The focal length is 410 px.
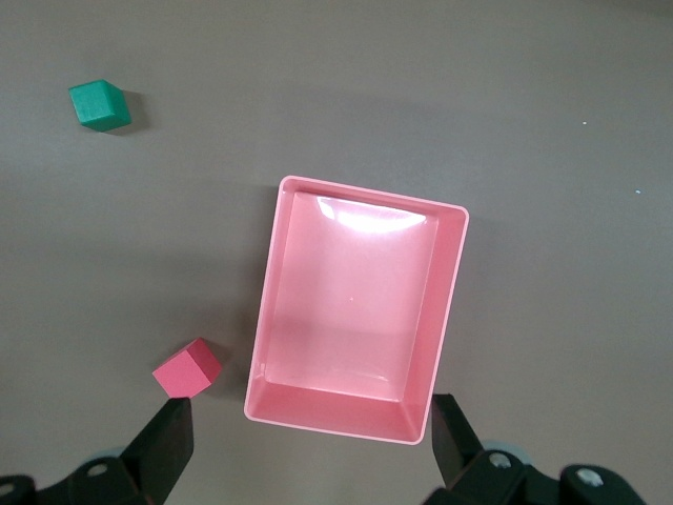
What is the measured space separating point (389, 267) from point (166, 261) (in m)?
0.33

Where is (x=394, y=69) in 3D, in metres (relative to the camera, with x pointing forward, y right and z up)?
(0.584, 0.080, 0.266)

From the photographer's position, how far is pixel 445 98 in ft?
1.94

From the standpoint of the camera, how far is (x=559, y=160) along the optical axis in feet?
1.98

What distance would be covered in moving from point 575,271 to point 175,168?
0.62 m

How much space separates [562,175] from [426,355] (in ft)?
1.10

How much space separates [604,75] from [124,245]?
29.57 inches

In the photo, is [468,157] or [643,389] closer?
[468,157]

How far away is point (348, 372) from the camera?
2.066 ft

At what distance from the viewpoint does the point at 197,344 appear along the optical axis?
60.0 cm

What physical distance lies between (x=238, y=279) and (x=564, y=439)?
1.896 feet

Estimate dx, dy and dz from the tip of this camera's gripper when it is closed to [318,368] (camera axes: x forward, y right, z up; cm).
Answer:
(46.4, -2.2, -11.7)

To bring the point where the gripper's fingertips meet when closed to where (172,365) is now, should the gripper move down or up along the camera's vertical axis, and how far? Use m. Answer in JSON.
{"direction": "down", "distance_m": 0.094}

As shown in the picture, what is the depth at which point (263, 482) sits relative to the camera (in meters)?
0.65

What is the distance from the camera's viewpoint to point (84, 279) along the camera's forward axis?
0.61 metres

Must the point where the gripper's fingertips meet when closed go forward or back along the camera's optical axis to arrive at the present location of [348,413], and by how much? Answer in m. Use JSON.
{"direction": "forward", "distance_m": 0.417}

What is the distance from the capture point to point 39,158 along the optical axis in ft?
1.93

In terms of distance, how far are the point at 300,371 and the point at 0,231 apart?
0.49m

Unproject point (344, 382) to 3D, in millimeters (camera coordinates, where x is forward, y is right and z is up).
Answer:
(631, 8, -199)

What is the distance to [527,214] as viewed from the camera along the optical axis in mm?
610

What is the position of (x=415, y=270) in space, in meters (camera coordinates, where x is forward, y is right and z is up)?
(0.612, 0.115, -0.025)

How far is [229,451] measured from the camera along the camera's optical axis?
64.1cm

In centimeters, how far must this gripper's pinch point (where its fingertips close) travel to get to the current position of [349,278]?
45.0

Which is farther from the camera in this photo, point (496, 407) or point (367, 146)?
point (496, 407)

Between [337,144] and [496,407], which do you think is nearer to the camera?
[337,144]
